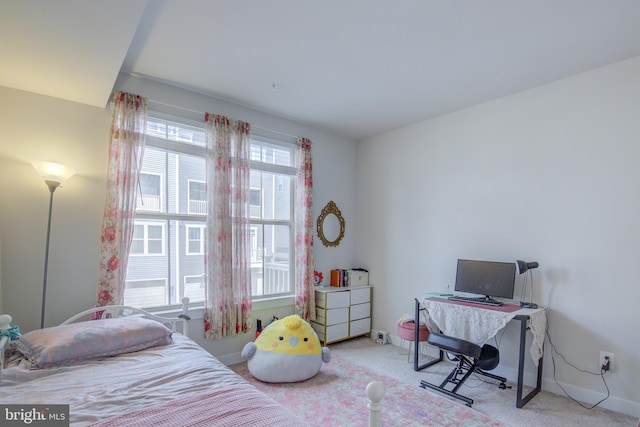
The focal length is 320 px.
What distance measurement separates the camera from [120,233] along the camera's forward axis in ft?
9.12

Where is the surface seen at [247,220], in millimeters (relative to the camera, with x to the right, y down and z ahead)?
(-789, 76, 3529)

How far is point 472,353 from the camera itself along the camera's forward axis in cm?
270

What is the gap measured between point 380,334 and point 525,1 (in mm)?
3755

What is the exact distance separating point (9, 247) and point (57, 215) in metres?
0.37

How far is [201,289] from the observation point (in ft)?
10.9

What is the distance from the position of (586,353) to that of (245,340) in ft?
10.5

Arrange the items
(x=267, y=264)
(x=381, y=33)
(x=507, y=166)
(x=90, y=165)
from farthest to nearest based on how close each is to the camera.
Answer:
(x=267, y=264) → (x=507, y=166) → (x=90, y=165) → (x=381, y=33)

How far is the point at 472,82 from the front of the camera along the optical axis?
3039 mm

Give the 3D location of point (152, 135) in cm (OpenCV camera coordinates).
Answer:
(-159, -74, 308)

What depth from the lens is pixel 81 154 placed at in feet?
8.88

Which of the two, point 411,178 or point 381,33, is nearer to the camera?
point 381,33

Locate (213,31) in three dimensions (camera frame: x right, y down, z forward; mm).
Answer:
(-750, -1281, 2283)

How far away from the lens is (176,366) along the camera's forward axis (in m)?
1.89

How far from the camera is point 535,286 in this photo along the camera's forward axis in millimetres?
3092

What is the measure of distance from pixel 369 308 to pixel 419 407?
6.23 ft

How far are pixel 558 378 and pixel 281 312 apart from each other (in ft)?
9.21

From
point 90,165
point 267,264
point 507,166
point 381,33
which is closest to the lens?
point 381,33

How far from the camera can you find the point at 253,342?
11.3 ft

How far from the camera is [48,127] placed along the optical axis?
8.46 ft

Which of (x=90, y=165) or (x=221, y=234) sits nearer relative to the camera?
(x=90, y=165)

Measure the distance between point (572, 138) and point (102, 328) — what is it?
4047 mm
